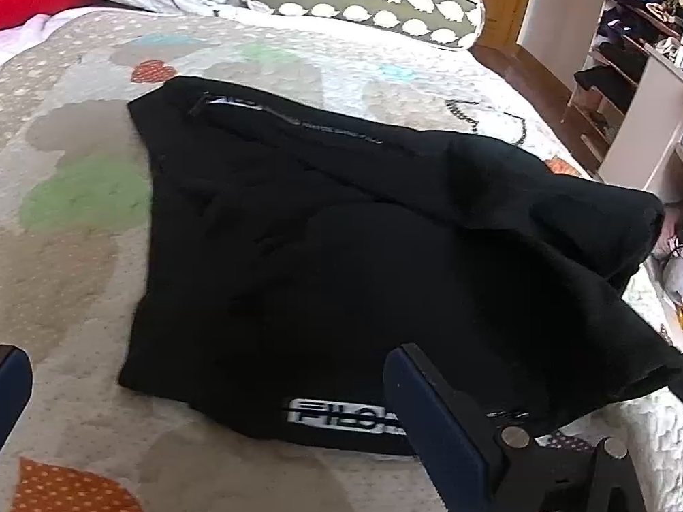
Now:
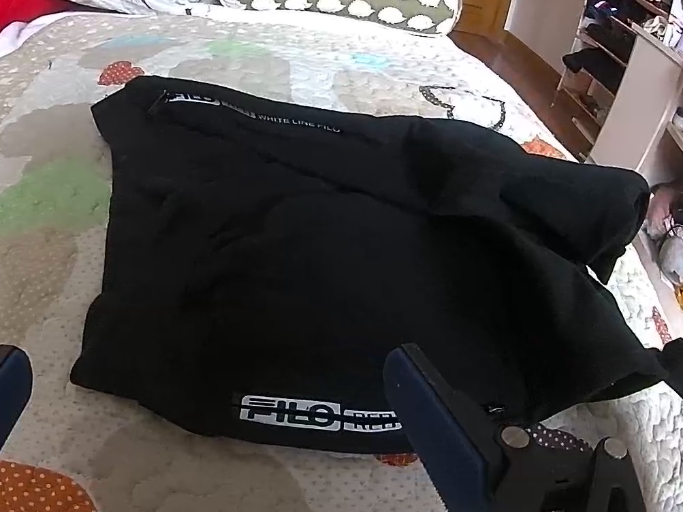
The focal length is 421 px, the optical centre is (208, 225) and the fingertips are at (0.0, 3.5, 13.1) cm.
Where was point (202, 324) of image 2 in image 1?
[250, 329]
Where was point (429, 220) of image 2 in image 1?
[460, 233]
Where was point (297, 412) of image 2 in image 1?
[343, 415]
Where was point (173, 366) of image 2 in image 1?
[226, 370]
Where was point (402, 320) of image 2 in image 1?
[437, 329]
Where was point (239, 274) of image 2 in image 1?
[284, 280]
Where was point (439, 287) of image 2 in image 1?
[470, 299]
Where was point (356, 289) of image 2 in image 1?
[395, 298]
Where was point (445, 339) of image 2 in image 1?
[475, 349]
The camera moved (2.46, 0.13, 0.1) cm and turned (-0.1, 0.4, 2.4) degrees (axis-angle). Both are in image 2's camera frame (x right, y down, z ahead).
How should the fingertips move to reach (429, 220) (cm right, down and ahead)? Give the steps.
Same point in image 1: (460, 233)
Lens distortion: too large to triangulate
Estimated depth ≈ 23.1 cm
Right of the camera ≈ 13.5 cm
Down from the camera ≈ -0.3 cm
Offset = (right, down, depth) - fingertips = (13.5, -0.3, 23.1) - (0.0, 3.5, 13.1) = (13.5, -3.8, 10.0) cm
Would the fingertips close on that exact spot? no
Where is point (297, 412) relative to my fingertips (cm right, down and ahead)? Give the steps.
Same point in image 1: (343, 415)
Lens distortion: too large to triangulate
Estimated depth ≈ 16.7 cm
Right of the camera ≈ 3.9 cm
Down from the camera ≈ 8.1 cm
Offset = (right, down, depth) - fingertips = (3.9, 8.1, 16.7) - (0.0, 3.5, 13.1) = (3.9, 4.6, 3.6) cm
Would the fingertips close on that exact spot? no
